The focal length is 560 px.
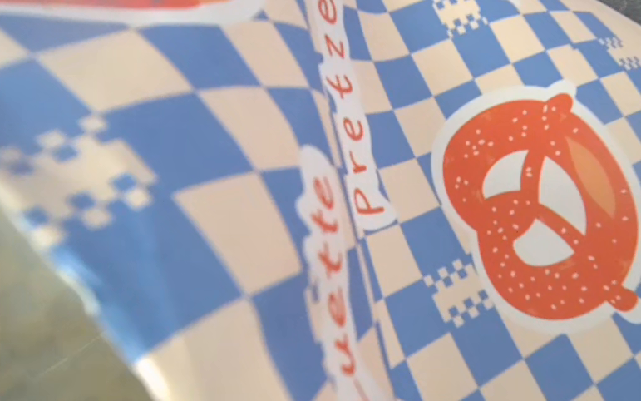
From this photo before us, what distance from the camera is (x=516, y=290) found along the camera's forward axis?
15.5 centimetres

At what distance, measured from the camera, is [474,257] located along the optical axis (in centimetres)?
15.7

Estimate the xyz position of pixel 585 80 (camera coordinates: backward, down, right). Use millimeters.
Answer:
(-188, -40, 96)

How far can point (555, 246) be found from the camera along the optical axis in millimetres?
163

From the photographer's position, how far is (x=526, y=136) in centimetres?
17.7

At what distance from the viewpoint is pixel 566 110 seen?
0.599ft

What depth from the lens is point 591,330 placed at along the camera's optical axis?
0.153 m

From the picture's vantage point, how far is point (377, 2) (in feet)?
0.591

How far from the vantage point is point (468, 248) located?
15.8cm

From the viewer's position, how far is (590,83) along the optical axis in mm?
189
